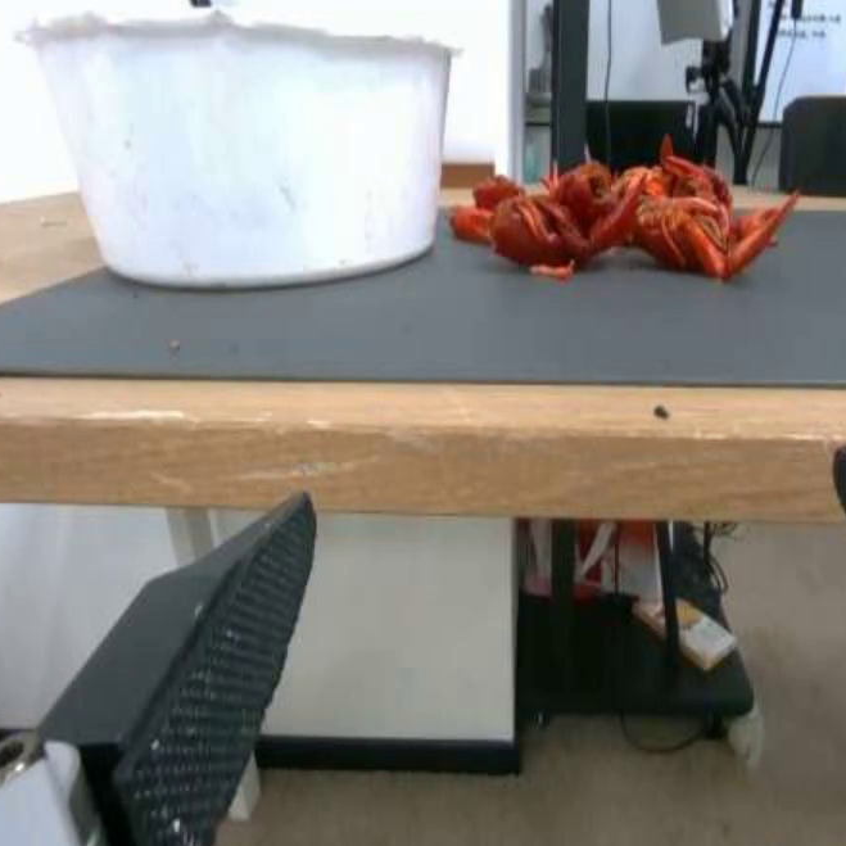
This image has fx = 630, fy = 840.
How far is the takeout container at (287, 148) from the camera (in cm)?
30.1
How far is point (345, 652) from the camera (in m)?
1.033
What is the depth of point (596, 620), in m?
1.260
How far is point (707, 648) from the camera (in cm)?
117.7
